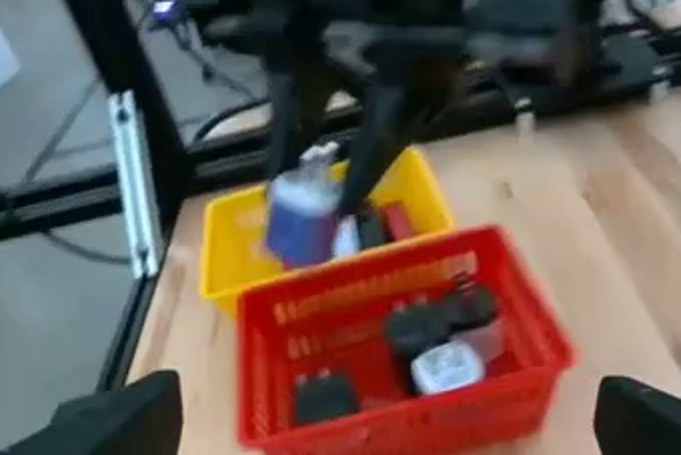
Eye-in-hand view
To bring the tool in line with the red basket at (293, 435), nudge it left.
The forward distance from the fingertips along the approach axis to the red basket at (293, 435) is 15.1cm.
